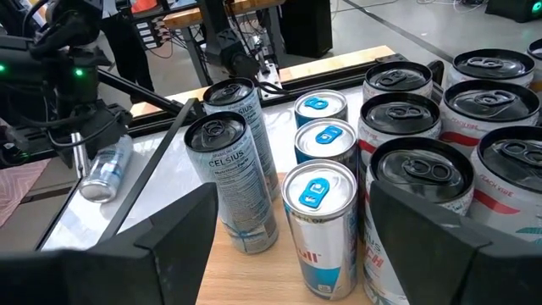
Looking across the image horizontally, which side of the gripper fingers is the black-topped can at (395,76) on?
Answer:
Right.
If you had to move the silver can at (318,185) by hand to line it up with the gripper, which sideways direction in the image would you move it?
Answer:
Left.
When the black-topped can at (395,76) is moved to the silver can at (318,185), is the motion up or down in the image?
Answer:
Down.
